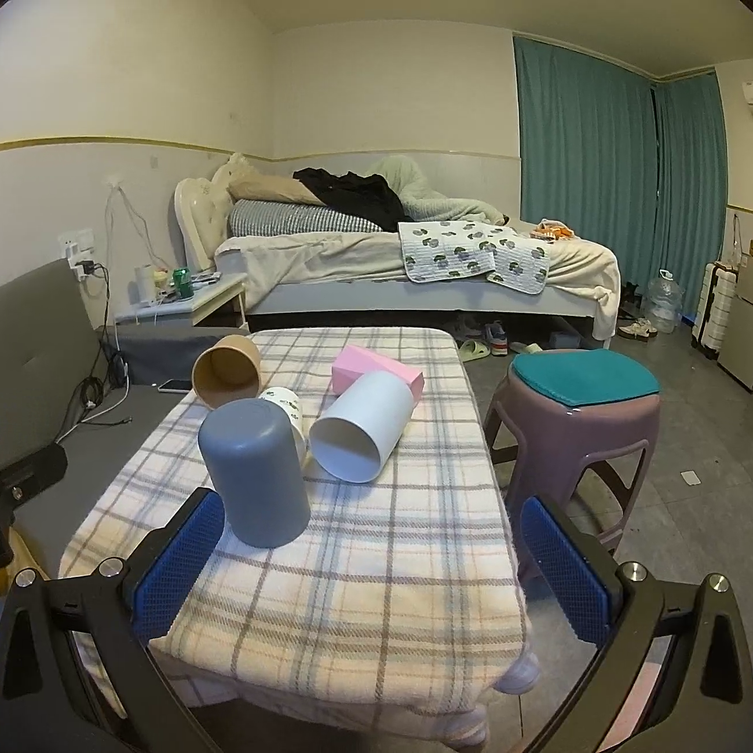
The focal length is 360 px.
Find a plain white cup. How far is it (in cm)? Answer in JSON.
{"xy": [363, 424], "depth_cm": 28.8}
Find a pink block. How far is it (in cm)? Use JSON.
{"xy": [354, 363], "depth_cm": 41.1}
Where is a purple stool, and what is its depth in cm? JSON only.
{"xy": [576, 416], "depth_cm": 48.7}
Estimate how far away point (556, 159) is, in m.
2.337
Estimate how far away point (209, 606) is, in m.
0.202
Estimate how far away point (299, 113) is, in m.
2.260
